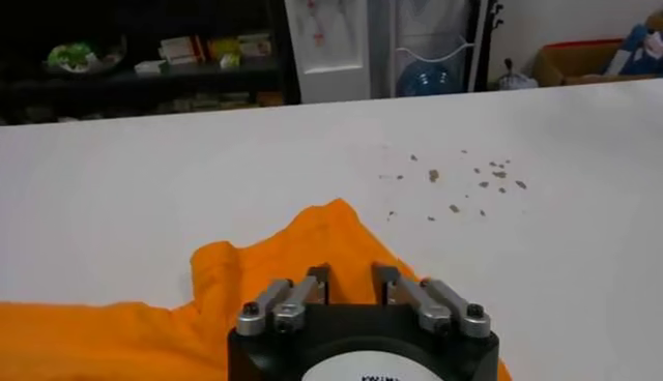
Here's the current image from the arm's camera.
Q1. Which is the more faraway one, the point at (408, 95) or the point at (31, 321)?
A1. point at (408, 95)

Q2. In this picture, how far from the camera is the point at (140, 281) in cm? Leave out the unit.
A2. 24.5

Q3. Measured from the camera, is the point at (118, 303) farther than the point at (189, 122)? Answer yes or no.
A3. No.

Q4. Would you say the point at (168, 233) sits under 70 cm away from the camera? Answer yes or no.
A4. Yes.

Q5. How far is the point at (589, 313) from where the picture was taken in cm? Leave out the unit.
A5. 19.2

